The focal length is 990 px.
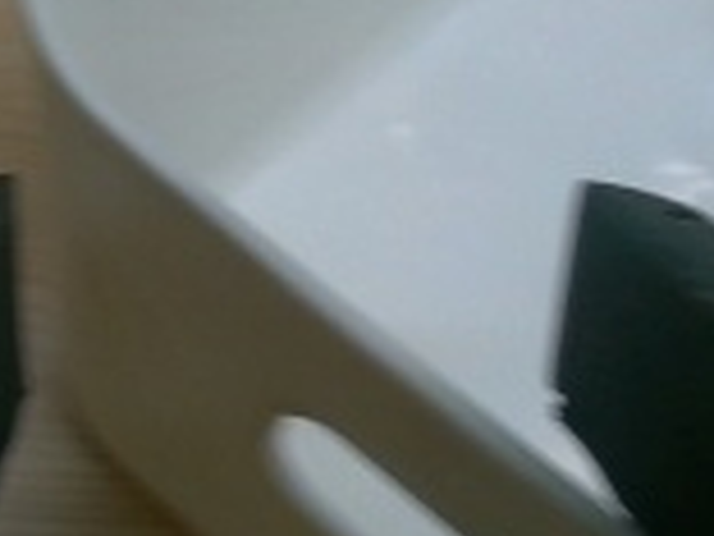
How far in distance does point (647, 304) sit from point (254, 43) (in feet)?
0.414

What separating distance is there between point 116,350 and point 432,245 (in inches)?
3.64

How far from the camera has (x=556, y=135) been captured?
249 mm

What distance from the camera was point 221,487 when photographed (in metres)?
0.152

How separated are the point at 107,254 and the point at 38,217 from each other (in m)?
0.078

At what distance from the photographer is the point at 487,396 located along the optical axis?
8.02 inches

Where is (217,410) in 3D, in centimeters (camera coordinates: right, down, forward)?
(-2.0, 2.0, 13.8)

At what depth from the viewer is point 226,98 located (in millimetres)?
200

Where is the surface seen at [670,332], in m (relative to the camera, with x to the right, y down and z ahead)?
(0.025, 0.005, 0.087)

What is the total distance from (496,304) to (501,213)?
0.97 inches

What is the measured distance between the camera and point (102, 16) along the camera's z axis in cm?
15.2

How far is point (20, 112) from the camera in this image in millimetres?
211

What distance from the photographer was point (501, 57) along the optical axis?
260mm

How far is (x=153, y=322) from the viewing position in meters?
0.133

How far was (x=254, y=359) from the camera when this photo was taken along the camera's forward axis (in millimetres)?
122

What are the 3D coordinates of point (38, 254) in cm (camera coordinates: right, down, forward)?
(-6.5, -0.3, 19.5)
